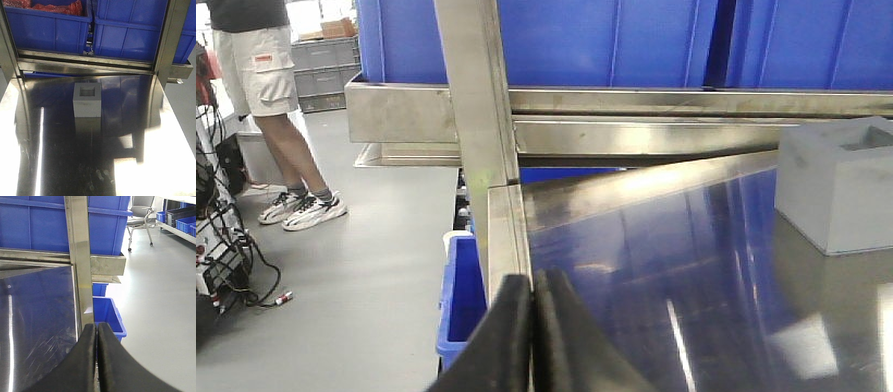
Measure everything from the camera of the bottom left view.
Operator: I need to know which of the spot at 146,256 and the table at 42,306 is farther from the camera.
Robot: The spot at 146,256
Operator: Which of these two is further from the camera: the spot at 44,259, the spot at 155,277?
Robot: The spot at 155,277
Operator: how far apart the table at 42,306 and the spot at 1,374
Robot: 174 mm
Operator: Who's closer to the camera, the spot at 166,266 or the spot at 164,328?
Robot: The spot at 164,328
Operator: Say the depth of the spot at 1,374.
Robot: 280 mm
